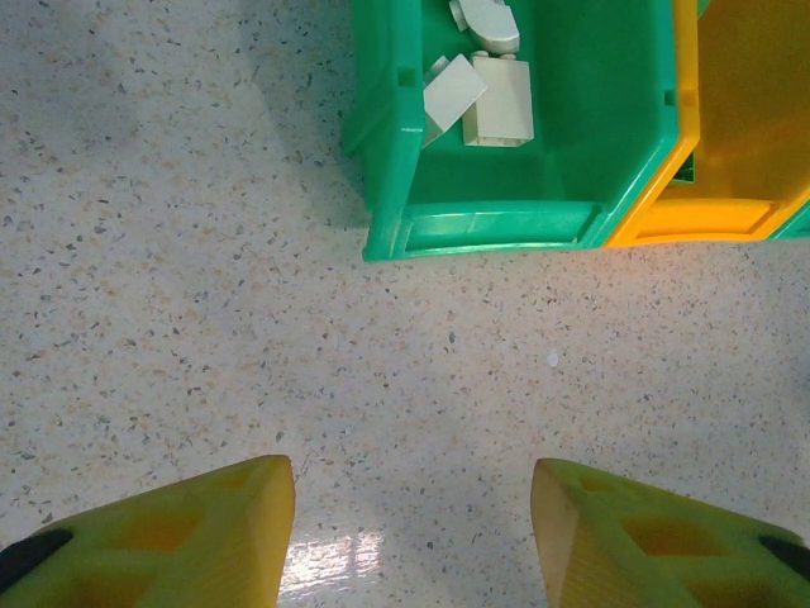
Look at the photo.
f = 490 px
Robot, how far are your fingertips from the yellow bin @ (x=749, y=189) in mm? Roughly is fine. Leave out the unit.
294
